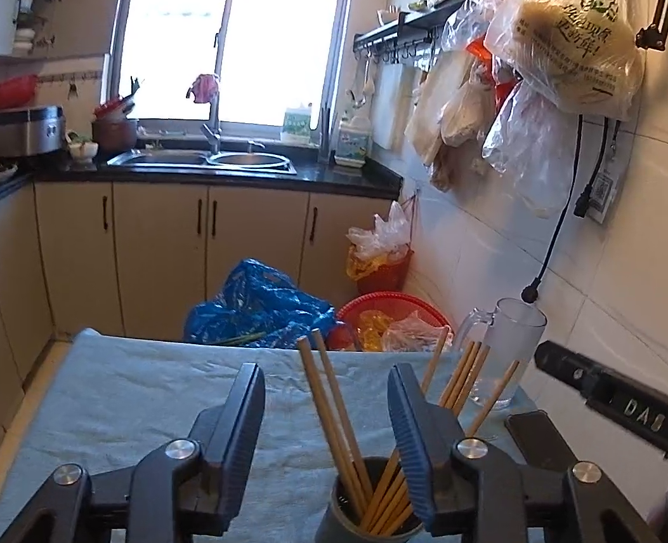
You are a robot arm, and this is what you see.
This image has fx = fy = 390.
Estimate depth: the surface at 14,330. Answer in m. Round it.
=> Roughly 1.06m from the viewpoint.
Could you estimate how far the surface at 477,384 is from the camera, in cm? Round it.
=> Around 53cm.
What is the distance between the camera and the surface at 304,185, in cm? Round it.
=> Roughly 139cm.
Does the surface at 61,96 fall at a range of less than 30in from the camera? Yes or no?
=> no
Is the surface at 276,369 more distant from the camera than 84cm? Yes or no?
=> no
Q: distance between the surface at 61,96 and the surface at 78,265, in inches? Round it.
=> Around 36in, point to point.
